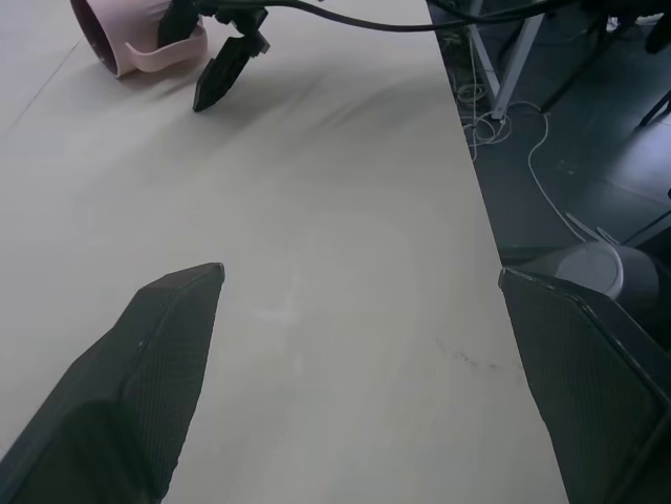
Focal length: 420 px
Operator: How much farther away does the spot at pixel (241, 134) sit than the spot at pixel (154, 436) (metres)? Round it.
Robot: By about 0.29 m.
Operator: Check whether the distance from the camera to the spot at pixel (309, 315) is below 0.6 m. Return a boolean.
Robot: true
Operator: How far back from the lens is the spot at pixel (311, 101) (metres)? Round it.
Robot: The spot at pixel (311, 101) sits about 0.39 m away.
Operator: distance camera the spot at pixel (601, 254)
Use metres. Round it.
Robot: Roughly 0.38 m from the viewpoint.
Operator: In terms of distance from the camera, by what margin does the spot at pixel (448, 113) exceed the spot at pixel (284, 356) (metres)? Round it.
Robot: Just about 0.14 m.
